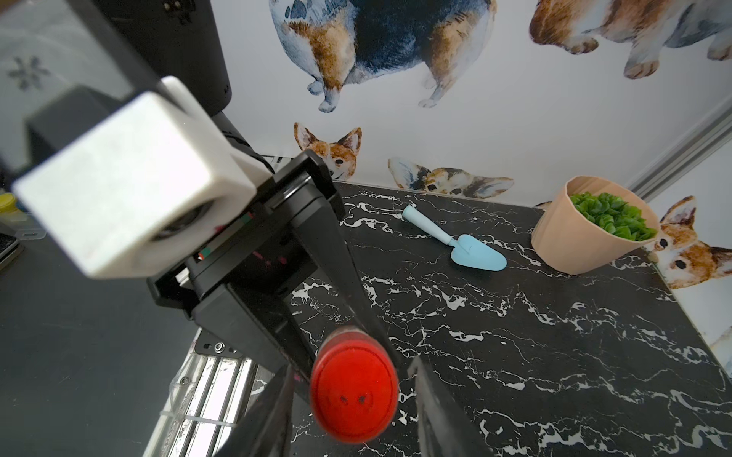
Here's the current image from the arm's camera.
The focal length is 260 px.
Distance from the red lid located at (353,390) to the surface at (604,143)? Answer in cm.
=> 65.2 centimetres
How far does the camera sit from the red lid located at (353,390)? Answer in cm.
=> 8.6 centimetres
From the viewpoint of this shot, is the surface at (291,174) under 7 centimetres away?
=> no
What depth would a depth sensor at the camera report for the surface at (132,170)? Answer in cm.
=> 4.8 centimetres
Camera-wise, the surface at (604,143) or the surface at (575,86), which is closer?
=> the surface at (575,86)
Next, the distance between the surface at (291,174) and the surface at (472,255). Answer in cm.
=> 41.5 centimetres
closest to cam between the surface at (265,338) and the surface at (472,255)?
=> the surface at (265,338)
